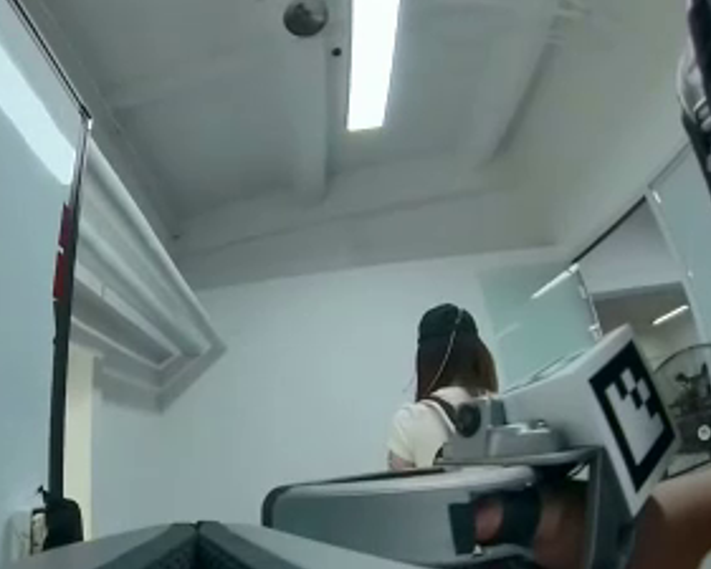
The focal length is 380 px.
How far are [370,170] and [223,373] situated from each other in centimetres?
236.1

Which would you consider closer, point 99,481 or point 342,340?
point 99,481

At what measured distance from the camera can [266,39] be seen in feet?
7.53

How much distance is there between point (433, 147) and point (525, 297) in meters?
1.55

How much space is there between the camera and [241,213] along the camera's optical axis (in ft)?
11.58

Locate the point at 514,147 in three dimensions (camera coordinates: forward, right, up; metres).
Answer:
(3.791, 1.543, 1.281)

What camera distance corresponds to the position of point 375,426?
2619 millimetres

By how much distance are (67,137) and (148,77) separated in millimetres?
2400

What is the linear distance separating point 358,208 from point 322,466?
2.23m

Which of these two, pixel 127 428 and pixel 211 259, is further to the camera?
pixel 211 259

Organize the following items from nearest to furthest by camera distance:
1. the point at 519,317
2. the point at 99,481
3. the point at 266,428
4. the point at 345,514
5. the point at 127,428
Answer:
the point at 345,514, the point at 99,481, the point at 127,428, the point at 266,428, the point at 519,317

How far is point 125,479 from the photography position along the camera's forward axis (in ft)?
6.02

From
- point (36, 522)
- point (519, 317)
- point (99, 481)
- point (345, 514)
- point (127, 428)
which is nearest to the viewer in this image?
point (345, 514)

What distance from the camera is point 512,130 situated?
3.71 meters

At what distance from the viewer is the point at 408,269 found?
10.818 feet

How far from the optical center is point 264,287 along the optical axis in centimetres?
314.3

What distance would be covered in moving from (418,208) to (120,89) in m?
2.60

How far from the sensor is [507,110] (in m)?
3.20

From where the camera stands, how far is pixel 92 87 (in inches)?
78.82

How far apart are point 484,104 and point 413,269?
146.4 cm

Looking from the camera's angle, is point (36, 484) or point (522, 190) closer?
point (36, 484)

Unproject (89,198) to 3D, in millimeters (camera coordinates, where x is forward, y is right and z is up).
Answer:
(1046, -834, 321)

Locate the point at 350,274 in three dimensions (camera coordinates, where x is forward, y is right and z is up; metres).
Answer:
(3.244, -0.038, 0.084)
